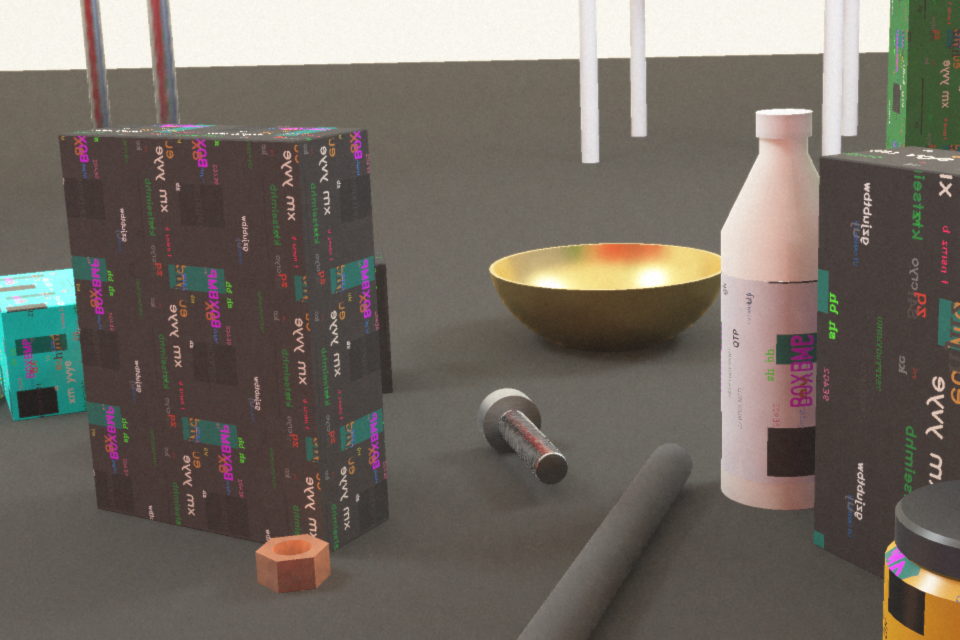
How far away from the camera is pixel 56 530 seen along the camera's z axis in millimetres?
812

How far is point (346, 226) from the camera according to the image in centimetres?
74.9

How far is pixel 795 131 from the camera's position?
0.771m

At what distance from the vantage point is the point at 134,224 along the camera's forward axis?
778 millimetres

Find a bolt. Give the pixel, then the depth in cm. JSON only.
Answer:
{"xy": [518, 431], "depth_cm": 87.0}

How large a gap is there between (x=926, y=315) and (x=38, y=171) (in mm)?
2102

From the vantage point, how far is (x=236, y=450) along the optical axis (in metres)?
0.775

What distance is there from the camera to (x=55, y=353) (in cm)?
102.5

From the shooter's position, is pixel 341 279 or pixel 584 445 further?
pixel 584 445

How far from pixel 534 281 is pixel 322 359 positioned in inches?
20.46

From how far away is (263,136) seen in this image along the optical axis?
0.736 m

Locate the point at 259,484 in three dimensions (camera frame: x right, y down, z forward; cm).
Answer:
(-11.8, 8.8, 77.1)

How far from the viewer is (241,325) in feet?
2.472

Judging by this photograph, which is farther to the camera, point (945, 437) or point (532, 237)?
point (532, 237)

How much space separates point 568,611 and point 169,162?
317mm

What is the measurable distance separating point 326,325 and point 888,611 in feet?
1.090

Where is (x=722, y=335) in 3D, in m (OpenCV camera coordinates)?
(0.136, 0.009, 0.809)

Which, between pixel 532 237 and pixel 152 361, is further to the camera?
pixel 532 237
